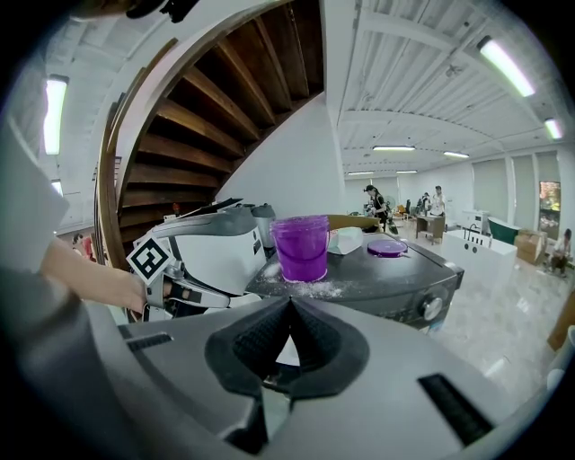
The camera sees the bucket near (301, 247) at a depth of 328 millimetres.
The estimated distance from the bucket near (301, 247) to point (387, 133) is 3787 millimetres.
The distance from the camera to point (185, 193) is 1395 millimetres.
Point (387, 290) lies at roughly 255 millimetres from the camera.
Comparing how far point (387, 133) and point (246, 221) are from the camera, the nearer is point (246, 221).
